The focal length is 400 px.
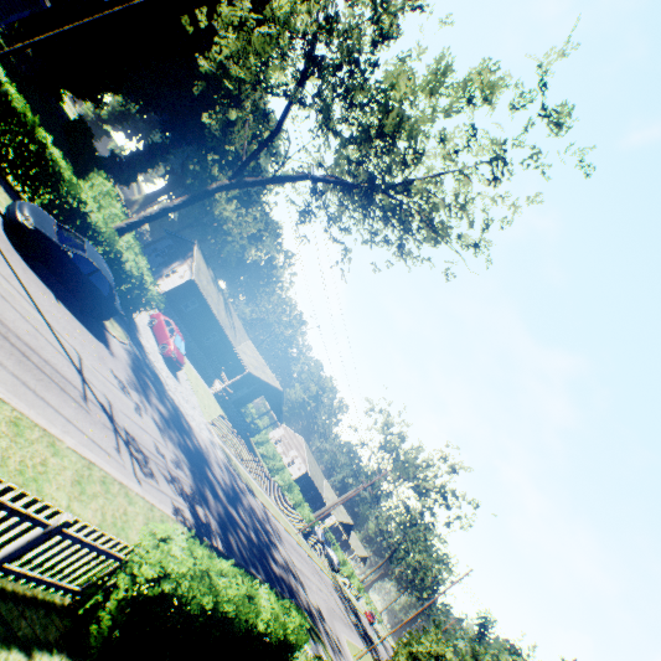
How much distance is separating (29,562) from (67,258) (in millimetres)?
11349

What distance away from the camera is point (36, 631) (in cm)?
515

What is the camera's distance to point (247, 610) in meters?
8.08

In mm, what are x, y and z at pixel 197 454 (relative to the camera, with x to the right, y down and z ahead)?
(-6828, 6385, 19748)

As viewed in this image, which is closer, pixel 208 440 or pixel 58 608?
pixel 58 608

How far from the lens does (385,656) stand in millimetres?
61564

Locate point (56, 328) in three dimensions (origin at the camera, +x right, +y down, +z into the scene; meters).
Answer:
(-8.42, -0.04, 11.87)

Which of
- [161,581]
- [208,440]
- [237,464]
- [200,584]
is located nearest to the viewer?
[161,581]

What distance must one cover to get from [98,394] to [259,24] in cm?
5478

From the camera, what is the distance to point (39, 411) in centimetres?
838

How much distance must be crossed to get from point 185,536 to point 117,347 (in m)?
12.5

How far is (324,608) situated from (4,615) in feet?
104

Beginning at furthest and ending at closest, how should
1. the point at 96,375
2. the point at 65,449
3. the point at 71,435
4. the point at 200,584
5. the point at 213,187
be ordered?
1. the point at 213,187
2. the point at 96,375
3. the point at 71,435
4. the point at 65,449
5. the point at 200,584

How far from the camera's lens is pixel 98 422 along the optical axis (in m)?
10.9

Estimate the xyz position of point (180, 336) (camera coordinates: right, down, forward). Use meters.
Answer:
(-10.56, 0.51, 27.37)

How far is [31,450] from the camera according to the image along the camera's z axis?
715cm

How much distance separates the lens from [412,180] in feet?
68.9

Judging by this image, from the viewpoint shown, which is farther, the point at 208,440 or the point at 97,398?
the point at 208,440

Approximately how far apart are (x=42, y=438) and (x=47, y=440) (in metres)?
0.14

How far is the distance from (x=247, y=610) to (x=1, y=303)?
30.4 feet

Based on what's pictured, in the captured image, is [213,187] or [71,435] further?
[213,187]

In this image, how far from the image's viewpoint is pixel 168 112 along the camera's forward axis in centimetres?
6126

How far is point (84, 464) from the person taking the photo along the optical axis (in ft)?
28.4
